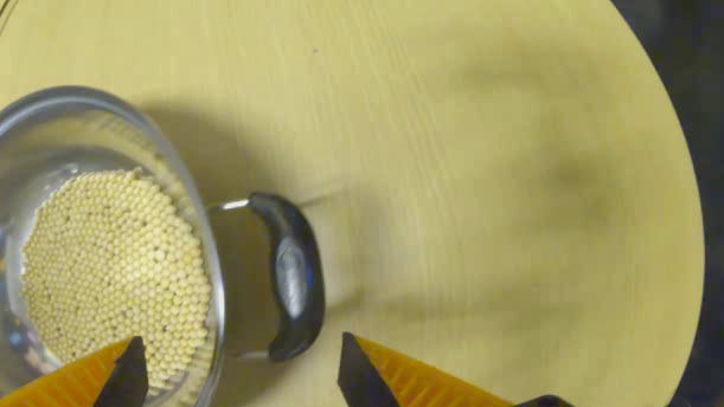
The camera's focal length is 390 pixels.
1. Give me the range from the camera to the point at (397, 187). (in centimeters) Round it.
23
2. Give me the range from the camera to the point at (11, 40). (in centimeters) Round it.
28
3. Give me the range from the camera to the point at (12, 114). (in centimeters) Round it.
17
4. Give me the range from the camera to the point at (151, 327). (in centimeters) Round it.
22
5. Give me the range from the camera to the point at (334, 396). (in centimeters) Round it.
21
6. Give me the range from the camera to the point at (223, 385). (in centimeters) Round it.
21
